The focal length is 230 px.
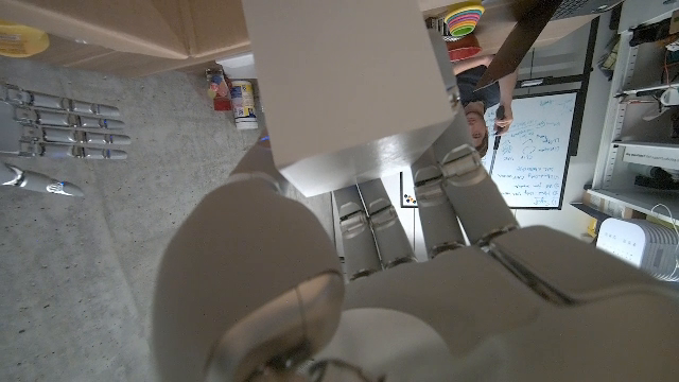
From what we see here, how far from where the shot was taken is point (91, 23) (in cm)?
18.6

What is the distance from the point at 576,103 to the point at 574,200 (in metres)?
0.751

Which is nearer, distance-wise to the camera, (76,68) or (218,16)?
(218,16)

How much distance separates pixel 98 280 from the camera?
2.313 ft

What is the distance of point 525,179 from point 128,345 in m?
2.415

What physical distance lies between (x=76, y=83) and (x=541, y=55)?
2.633 metres

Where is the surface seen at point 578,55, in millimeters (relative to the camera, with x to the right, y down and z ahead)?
(1698, -964, 1677)

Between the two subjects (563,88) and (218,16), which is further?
(563,88)

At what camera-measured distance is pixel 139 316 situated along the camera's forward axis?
0.807 meters

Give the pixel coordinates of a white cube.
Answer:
(345, 89)

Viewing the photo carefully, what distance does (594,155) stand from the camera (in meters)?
1.796

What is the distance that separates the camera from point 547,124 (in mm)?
1667

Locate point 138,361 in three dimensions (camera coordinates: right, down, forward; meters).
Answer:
(-0.693, 0.499, 0.805)

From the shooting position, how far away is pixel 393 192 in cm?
237.3

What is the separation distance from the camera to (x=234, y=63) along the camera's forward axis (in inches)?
29.06

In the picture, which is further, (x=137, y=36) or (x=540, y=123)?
(x=540, y=123)

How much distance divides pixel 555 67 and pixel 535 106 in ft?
1.253

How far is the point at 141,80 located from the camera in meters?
0.826
